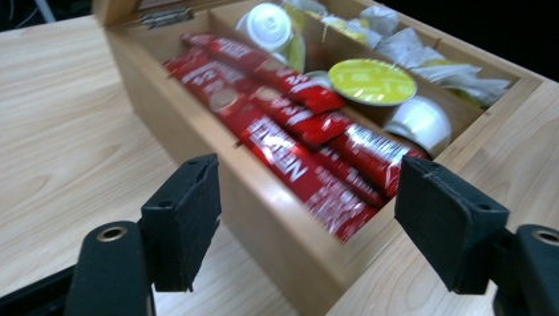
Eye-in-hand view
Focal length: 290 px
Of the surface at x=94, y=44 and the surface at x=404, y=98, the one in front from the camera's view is the surface at x=404, y=98.
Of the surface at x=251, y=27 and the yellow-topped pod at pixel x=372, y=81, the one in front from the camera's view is the yellow-topped pod at pixel x=372, y=81.
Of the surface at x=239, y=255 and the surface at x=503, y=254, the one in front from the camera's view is the surface at x=503, y=254.
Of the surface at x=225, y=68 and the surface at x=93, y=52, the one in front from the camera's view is the surface at x=225, y=68.
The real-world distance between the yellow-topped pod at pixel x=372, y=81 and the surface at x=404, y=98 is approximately 22 mm.
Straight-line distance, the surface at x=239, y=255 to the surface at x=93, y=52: 282 mm.
